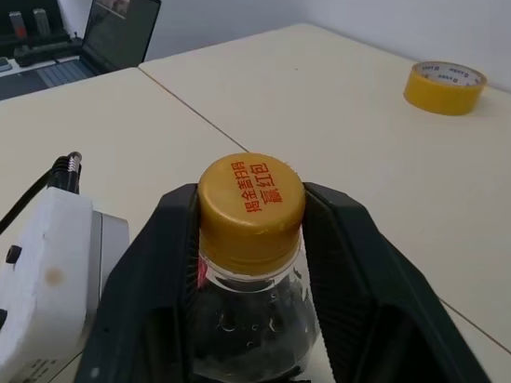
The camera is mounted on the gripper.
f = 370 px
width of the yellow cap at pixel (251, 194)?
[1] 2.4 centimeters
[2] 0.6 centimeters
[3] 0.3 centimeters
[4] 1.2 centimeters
1
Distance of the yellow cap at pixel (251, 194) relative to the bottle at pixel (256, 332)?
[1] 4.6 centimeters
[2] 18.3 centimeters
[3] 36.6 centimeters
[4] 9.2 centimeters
1
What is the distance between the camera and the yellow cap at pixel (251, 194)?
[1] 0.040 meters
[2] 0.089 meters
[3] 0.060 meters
2
